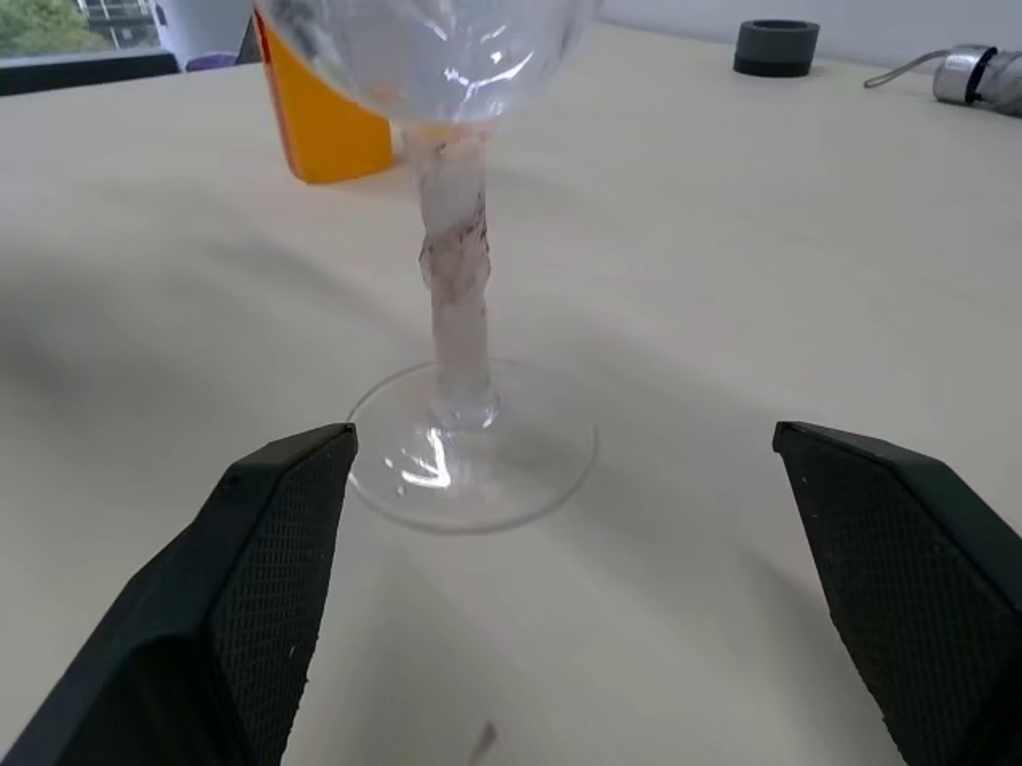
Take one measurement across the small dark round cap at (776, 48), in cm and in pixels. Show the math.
Real size ≈ 6.4 cm
Endpoints: (737, 45), (814, 51)
Apparent size = √((814 − 737)² + (51 − 45)²) = 77 px
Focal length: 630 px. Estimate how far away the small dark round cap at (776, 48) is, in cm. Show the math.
Distance = focal length × real size / apparent size = 630 × 6.4 / 77 = 52.4 cm
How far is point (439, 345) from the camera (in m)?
0.16
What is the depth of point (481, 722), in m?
0.11
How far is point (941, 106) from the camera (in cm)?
45.2
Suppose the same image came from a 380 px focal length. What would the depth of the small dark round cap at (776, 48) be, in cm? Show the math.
Distance = focal length × real size / apparent size = 380 × 6.4 / 77 = 31.6 cm
